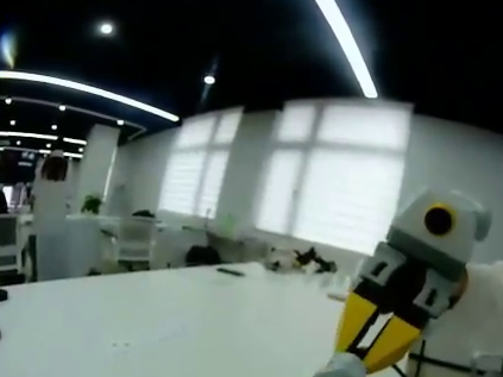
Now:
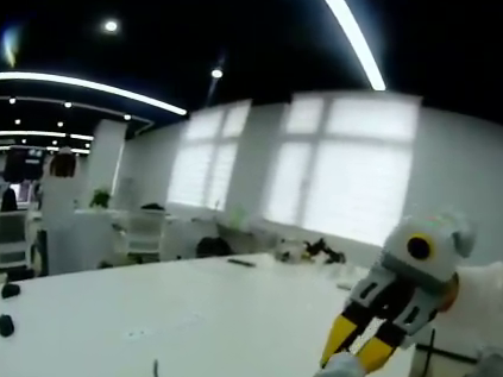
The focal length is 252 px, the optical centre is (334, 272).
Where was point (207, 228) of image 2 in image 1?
[197, 237]
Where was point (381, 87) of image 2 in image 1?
[372, 94]
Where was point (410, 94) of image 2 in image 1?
[402, 101]
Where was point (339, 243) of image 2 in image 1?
[330, 252]
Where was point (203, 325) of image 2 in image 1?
[189, 337]
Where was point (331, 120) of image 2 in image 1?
[322, 128]
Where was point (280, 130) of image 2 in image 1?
[271, 137]
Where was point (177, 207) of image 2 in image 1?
[168, 214]
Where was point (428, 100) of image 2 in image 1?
[420, 107]
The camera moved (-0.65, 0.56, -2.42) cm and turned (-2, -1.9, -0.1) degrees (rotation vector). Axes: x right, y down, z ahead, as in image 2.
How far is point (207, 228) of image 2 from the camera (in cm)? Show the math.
In image 1: (197, 237)
Lens distortion: too large to triangulate
Depth by eye ≈ 200.8 cm
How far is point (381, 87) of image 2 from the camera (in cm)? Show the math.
In image 1: (372, 94)
Lens distortion: too large to triangulate
Depth by eye ≈ 198.9 cm
